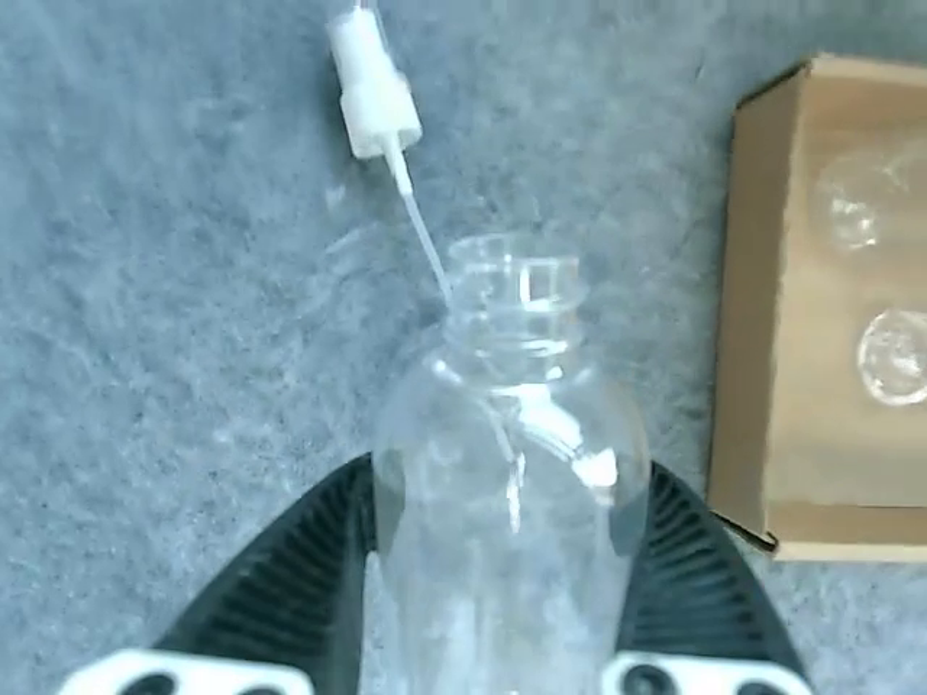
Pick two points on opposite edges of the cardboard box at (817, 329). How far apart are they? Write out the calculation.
Real span: about 15.7 cm
Edge pixels: (817, 57), (817, 558)
Apparent span = 558 - 57 = 501 px
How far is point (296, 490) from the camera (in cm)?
22.1
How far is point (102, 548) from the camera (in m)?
0.212
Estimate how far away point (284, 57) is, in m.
0.219
